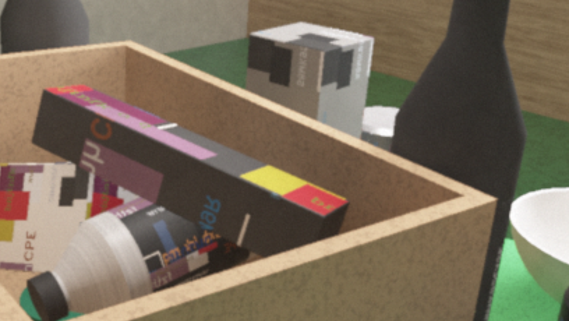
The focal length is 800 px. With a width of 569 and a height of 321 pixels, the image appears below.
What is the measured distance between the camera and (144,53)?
651 millimetres

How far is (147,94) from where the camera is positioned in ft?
2.162

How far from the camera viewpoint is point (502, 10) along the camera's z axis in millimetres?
448

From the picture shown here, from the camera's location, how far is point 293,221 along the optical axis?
0.439 m

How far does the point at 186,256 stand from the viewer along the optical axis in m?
0.477

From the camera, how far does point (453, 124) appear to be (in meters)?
0.451

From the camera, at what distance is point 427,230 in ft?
1.290

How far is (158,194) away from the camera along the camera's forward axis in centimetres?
47.1
